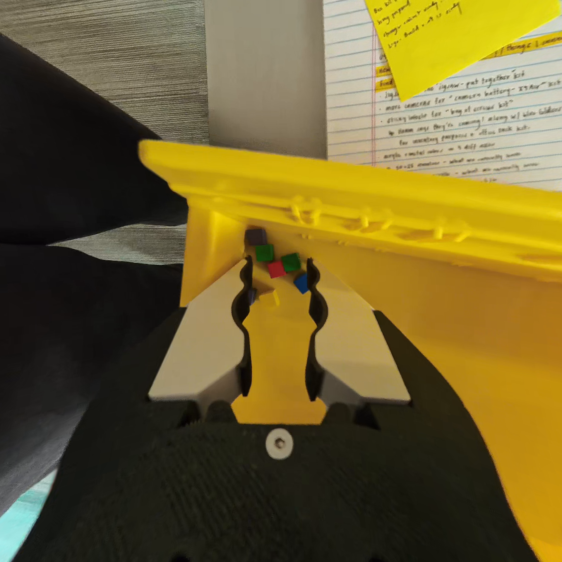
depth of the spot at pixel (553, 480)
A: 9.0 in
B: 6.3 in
B: 6.3 in
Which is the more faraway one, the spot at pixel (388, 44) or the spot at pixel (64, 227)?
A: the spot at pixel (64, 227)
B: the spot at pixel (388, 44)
A: the spot at pixel (64, 227)
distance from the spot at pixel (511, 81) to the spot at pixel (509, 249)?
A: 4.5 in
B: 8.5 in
A: 4.5 in
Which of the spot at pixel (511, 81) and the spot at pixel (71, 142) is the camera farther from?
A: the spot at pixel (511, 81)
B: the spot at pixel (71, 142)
B: the spot at pixel (71, 142)
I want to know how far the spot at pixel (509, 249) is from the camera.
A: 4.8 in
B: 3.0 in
B: 3.0 in
